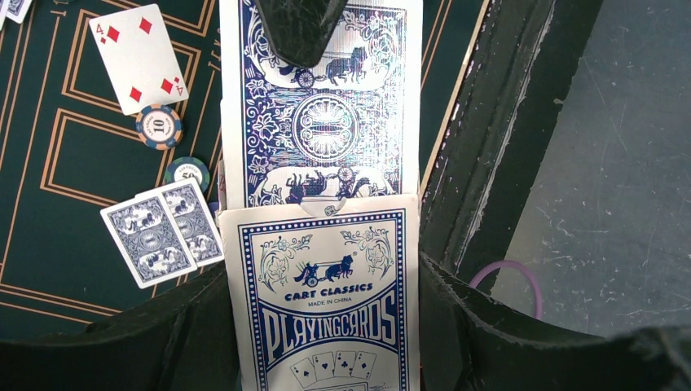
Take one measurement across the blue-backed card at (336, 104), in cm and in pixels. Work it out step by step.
Actual size ≈ 6.2 cm
Opposite edges: (222, 104), (419, 104)
Size in the image = 419 - 222 = 197 px
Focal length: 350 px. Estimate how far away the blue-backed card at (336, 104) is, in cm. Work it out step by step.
Depth = focal length · actual size / size in the image = 350 · 6.2 / 197 = 11.0 cm
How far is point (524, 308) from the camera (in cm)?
40.0
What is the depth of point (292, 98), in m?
0.11
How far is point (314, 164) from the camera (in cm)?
11.0
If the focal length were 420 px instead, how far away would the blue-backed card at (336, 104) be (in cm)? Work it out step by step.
Depth = focal length · actual size / size in the image = 420 · 6.2 / 197 = 13.2 cm
